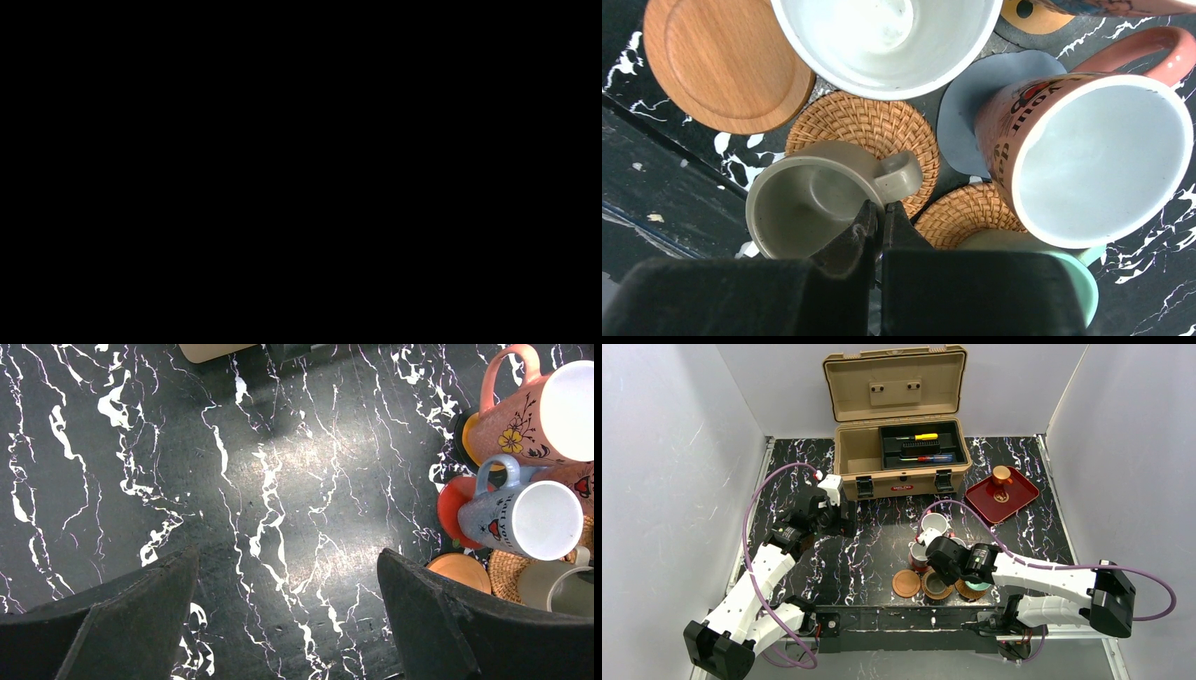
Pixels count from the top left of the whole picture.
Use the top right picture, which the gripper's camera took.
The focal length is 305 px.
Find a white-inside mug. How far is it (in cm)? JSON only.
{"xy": [882, 34], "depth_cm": 16.6}
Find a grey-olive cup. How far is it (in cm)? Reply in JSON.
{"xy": [804, 202], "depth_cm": 17.8}
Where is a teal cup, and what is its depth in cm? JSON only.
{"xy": [1078, 270], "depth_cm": 16.1}
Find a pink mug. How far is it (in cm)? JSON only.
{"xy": [1085, 147], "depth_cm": 15.9}
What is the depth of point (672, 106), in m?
0.181
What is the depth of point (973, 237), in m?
0.209
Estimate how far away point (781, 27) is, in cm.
8.8
